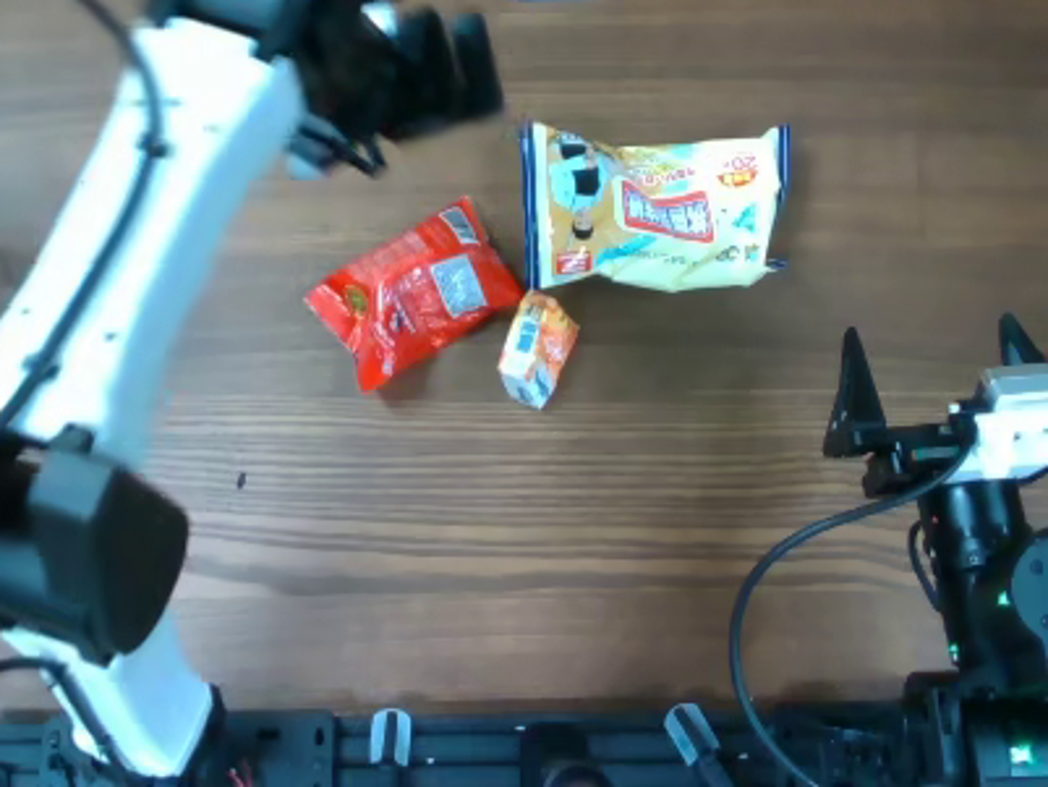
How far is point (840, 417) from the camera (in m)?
0.74
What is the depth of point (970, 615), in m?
0.66
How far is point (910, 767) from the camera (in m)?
0.71
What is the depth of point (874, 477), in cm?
71.7
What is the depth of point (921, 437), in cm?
68.6
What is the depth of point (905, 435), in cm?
68.7
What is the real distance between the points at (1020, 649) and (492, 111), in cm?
39.8
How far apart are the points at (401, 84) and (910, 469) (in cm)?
36.1
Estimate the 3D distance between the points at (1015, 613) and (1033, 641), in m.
0.02
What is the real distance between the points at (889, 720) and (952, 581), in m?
0.11
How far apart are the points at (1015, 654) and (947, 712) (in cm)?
5.6
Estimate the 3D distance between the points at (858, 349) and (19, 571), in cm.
49.0
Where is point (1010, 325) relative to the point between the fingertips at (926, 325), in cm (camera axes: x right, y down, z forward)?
4.8, 0.0, -1.1
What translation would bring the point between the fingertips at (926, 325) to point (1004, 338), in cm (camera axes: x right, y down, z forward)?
4.9, 0.8, -0.1
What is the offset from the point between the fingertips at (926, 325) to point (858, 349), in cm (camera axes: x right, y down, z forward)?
-4.9, 1.4, -2.0
